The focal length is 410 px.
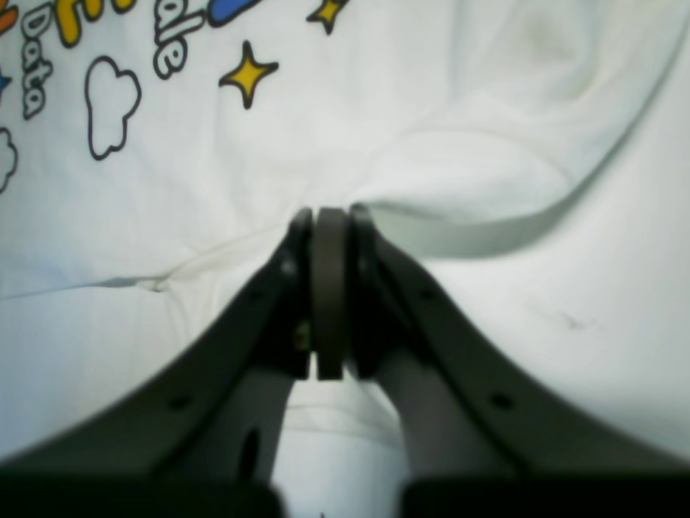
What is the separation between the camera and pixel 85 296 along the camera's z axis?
0.255 meters

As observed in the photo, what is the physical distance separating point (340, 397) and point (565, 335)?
3.74 inches

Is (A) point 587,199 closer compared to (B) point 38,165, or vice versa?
(A) point 587,199

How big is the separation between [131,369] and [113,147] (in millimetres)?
134

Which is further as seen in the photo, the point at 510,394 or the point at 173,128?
the point at 173,128

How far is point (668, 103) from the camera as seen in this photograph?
0.452 feet

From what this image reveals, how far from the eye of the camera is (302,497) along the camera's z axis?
0.614ft

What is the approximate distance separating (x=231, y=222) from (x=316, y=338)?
0.127 metres

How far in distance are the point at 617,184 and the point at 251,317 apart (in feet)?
0.445

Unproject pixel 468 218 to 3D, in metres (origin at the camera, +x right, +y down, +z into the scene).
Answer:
(0.044, -0.015, 0.146)

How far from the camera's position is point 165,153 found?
22.7cm

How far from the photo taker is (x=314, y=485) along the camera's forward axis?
0.609 feet

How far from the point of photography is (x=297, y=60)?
19.3 cm

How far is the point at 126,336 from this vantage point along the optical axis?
0.238 meters

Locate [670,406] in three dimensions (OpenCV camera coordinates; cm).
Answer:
(10.8, 4.9, 13.4)

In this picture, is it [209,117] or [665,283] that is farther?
[209,117]

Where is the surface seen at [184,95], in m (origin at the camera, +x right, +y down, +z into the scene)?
(-0.089, -0.090, 0.222)

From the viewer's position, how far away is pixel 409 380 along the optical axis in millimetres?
80

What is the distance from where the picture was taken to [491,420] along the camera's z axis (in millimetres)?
55

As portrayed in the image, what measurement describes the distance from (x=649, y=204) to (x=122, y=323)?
26.4cm

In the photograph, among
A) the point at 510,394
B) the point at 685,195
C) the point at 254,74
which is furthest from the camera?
the point at 254,74

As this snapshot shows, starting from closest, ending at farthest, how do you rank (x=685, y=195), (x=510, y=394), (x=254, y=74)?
1. (x=510, y=394)
2. (x=685, y=195)
3. (x=254, y=74)
